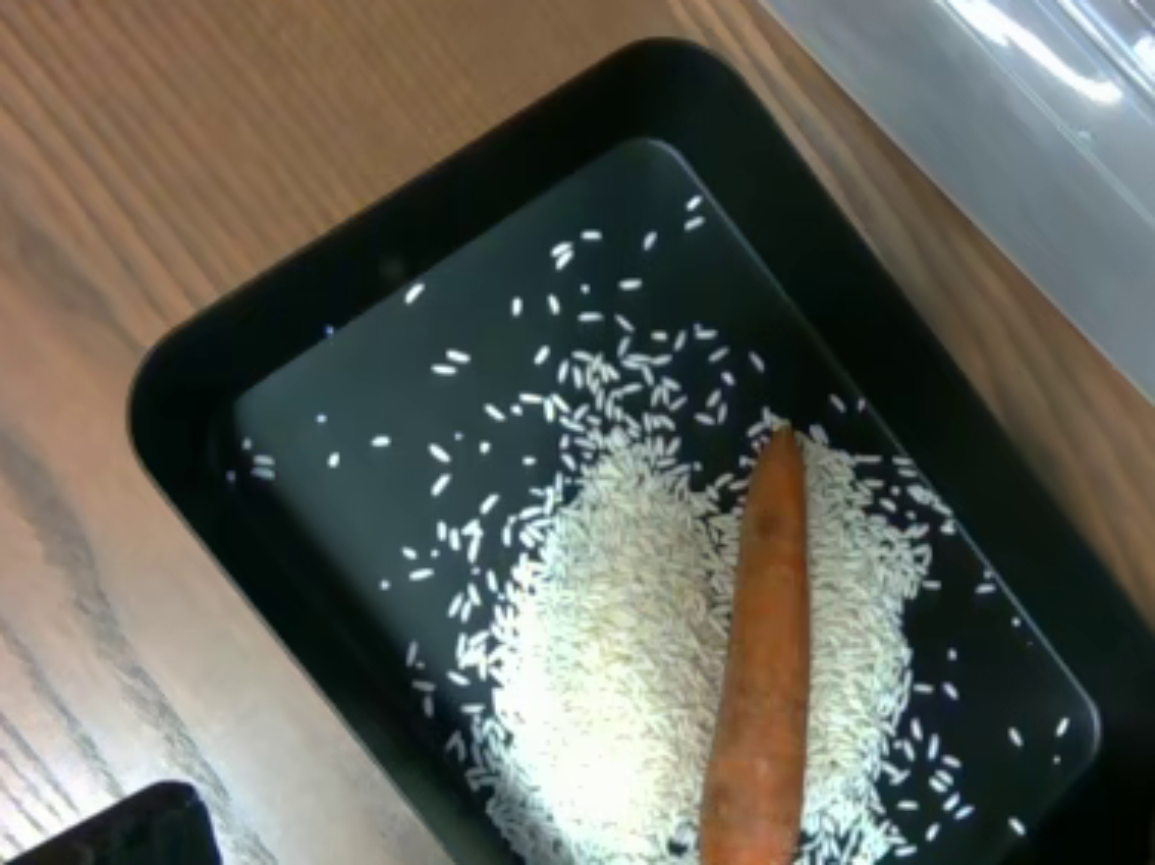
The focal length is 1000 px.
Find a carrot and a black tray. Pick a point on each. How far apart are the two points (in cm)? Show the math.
Carrot: at (756, 768), depth ≈ 26.4 cm
Black tray: at (649, 148), depth ≈ 30.6 cm
Difference across the image ≈ 18.1 cm
Depth difference = 30.6 − 26.4 = 4.2 cm
Total distance = √(difference across the image² + depth difference²) = √(18.1² + 4.2²) = 18.6 cm
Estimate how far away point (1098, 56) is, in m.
0.241
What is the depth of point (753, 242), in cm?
30.8
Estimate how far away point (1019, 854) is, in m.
0.307
